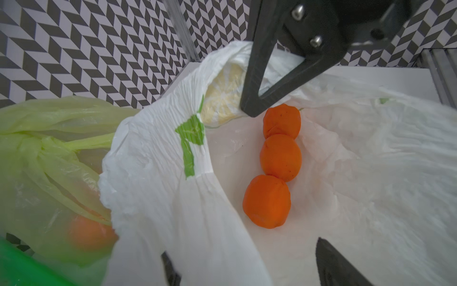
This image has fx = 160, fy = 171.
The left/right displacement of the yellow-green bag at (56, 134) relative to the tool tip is 8.9 inches left.
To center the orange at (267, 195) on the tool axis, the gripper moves 1.4 inches right and 2.4 inches down.
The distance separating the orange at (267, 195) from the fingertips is 5.2 inches.
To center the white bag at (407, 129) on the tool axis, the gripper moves 4.6 inches right and 2.0 inches up.
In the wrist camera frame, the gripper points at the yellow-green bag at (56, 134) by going up.
